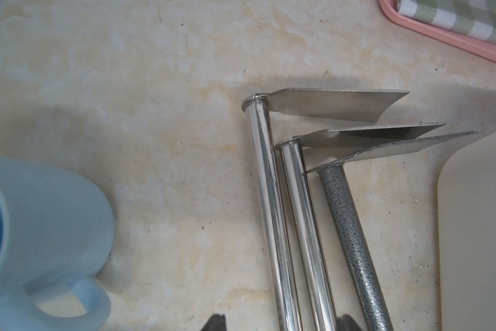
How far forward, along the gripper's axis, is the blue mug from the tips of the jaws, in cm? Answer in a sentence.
For the fingertips to be even with the blue mug, the arm must advance 3.7 cm.
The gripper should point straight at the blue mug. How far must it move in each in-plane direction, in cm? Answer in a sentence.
Lining the jaws up with the blue mug requires a translation of 13.4 cm to the left and 0.7 cm up.
